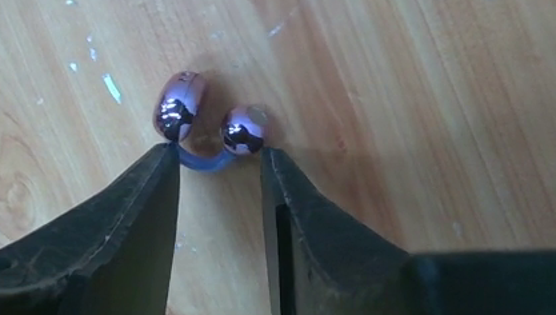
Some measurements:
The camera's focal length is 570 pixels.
[INFO] distance camera to the purple earbuds located at [179, 110]: 14 cm.
[INFO] straight-line distance the point at [155, 43] to the purple earbuds located at [179, 110]: 2 cm.
[INFO] depth at the point at [174, 156]: 14 cm.
[INFO] extra depth of the point at [155, 43] over the point at [339, 218]: 6 cm.
[INFO] the point at [195, 14] distance from viewpoint: 15 cm.
